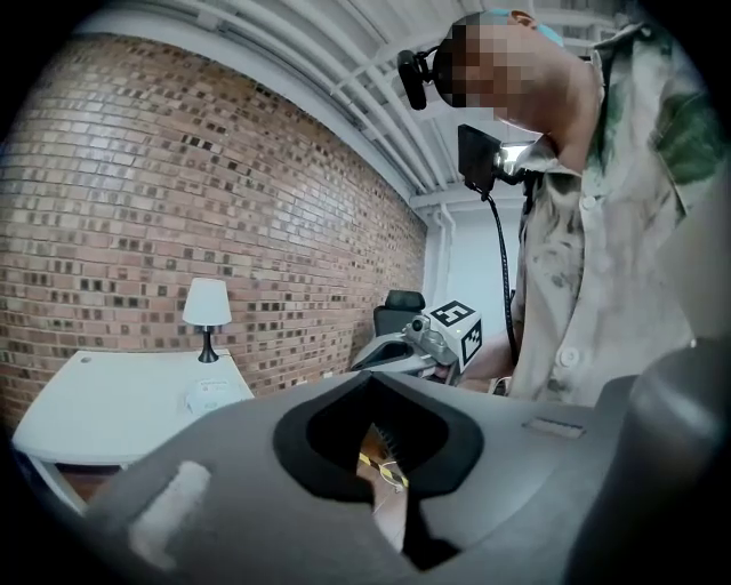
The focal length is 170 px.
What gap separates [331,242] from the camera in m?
1.193

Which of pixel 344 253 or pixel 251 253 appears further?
pixel 344 253

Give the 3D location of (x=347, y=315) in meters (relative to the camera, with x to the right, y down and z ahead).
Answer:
(-0.163, 0.208, 1.399)

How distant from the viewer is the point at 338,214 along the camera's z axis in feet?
3.979

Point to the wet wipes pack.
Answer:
[213,395]

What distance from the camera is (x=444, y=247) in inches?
91.87

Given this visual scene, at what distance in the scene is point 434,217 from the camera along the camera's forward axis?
2.201 m

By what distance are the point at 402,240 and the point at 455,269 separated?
0.895 meters

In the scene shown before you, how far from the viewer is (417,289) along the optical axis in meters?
2.580

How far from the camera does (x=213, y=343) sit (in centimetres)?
64.6

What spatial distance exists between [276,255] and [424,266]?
235.0cm

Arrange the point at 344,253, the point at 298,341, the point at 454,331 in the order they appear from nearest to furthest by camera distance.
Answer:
the point at 454,331 → the point at 298,341 → the point at 344,253

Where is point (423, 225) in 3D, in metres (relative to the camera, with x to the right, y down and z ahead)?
(0.889, -1.044, 2.593)

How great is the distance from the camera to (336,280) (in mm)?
1264

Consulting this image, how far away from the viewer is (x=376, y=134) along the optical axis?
45.11 inches

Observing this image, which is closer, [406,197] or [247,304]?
[247,304]

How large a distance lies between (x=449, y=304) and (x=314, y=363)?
45.80 inches

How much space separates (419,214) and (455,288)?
3.926ft
